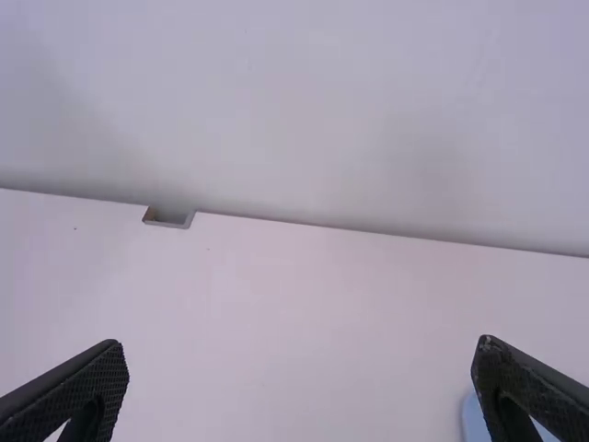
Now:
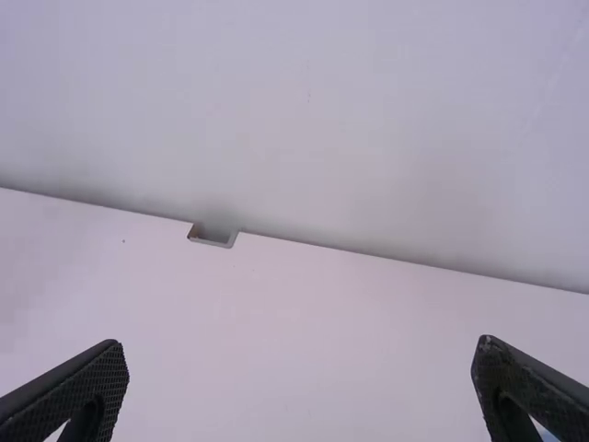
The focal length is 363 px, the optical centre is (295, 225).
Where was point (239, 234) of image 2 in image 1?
[196, 214]
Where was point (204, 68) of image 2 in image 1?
[136, 38]
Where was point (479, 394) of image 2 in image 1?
on the gripper
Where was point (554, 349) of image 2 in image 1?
[507, 305]
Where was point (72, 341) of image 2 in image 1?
[21, 334]
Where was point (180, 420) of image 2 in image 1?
[138, 404]
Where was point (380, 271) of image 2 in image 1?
[339, 241]
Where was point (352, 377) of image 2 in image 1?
[312, 347]
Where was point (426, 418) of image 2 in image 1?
[384, 381]
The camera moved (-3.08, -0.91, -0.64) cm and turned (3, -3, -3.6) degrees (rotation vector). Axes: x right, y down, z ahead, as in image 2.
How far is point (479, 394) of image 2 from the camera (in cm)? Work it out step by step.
In image 1: it moves with the camera, so can't triangulate
Depth by eye ≈ 9.2 cm
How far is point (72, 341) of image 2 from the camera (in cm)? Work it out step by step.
In image 1: (21, 334)
Lens distortion: small
With the camera's turn undone = (21, 334) rotated by (-3, 3, 3.6) degrees = (39, 334)
Parallax in x = 39 - 72 = -33 px
Pixels from centre = 39 - 295 = -256 px
Depth = (focal length × move right - pixels from centre × move ahead) / parallax = (363 × (-3.08) - (-256) × (-0.64)) / (-33) = (-1118.04 - 163.84) / (-33) = -1281.88 / (-33) = 38.8 cm
